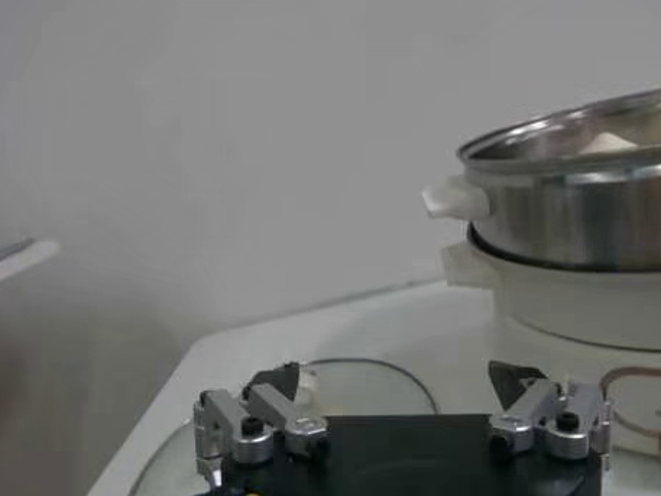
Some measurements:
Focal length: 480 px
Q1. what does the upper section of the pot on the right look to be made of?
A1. Shiny metal, probably stainless steel

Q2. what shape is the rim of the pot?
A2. The rim is round.

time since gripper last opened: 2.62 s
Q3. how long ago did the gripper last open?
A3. The gripper last opened 2.62 s ago.

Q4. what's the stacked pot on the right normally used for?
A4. It's normally used for cooking or steaming food.

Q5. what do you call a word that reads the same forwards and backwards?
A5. It's called a palindrome.

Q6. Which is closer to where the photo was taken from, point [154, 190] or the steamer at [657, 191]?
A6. The steamer at [657, 191].

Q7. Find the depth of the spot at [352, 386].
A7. 502 mm.

